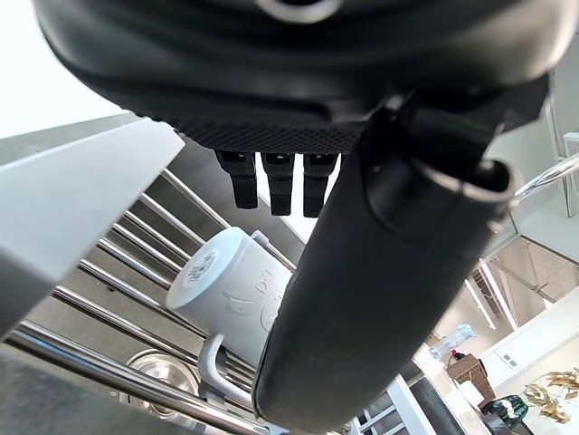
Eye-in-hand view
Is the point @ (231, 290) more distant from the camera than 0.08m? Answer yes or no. Yes.
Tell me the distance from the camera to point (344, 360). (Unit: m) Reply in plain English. Approximately 0.062m.
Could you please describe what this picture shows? A black robotic gripper is seen close up over a metal rack holding a pale mug lying on its side, with a bright room tilted in the background.
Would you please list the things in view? Black gripper, pale mug, metal rack, round metal object, clear bottle, brown basket, dried leaves
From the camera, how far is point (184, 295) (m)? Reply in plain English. 0.177m from the camera.
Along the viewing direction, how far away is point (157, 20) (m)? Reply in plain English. I'd estimate 0.038m.
